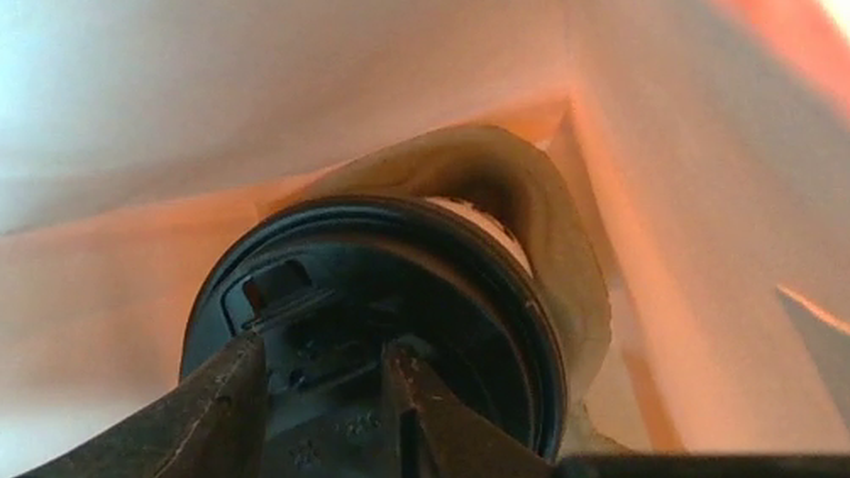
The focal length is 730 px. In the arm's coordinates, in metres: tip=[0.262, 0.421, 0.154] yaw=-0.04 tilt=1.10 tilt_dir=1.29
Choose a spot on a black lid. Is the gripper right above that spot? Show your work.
Black lid: pixel (356, 275)
Where the gripper would land: (302, 354)
Error right in the image ≈ 0.010 m
Error up in the image ≈ 0.016 m
Image right, in the arm's axes = (cos(yaw), sin(yaw)) = (cos(-0.04), sin(-0.04)) = (0.999, -0.040)
Image up, in the arm's axes = (-sin(yaw), cos(yaw)) = (0.040, 0.999)
Move = error right · image right + error up · image up = 0.010 · (0.999, -0.040) + 0.016 · (0.040, 0.999) = (0.011, 0.016) m
New position = tip + move = (0.262, 0.421) + (0.011, 0.016) = (0.273, 0.437) m
Length of the move = √(0.011² + 0.016²) = 0.019 m
Lined up (within 0.02 m)? 0.019 < 0.02, so yes
